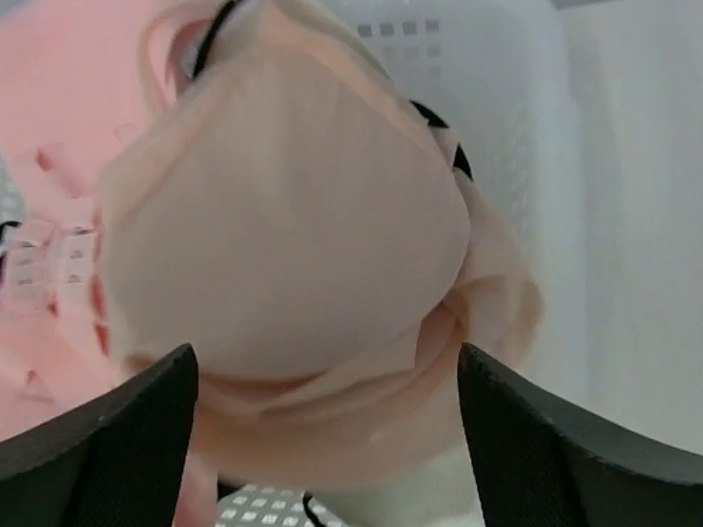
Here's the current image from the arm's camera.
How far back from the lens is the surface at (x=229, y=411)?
17.8 cm

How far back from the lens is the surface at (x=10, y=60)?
26.9 cm

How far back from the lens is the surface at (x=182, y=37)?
23.4 cm

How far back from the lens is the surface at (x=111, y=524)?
8.6 cm

